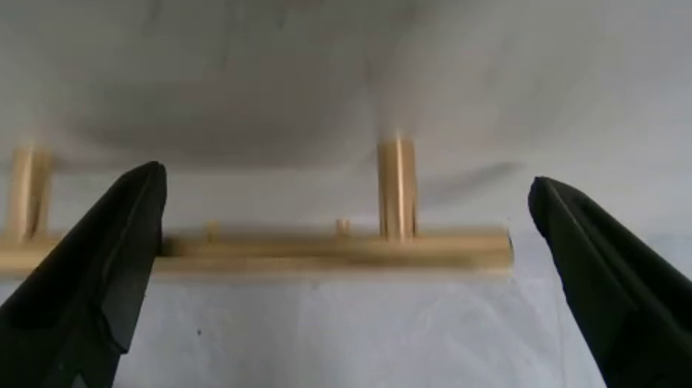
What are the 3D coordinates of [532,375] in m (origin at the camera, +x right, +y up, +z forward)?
(0.194, -0.190, 0.507)

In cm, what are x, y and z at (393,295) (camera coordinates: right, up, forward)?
(5.0, -10.8, 51.4)

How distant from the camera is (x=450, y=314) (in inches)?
20.21

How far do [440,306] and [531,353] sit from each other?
0.105 m

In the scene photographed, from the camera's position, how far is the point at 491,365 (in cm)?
50.7

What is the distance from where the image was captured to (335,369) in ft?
1.635

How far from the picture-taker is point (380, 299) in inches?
20.18

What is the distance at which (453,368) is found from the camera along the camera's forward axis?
504 millimetres

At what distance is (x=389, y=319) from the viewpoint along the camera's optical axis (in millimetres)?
510

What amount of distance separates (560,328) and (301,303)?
275mm

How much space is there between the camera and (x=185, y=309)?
1.646ft

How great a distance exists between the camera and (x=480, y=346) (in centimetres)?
50.9

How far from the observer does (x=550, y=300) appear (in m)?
0.521

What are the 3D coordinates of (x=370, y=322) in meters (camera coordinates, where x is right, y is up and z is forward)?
(0.025, -0.137, 0.508)
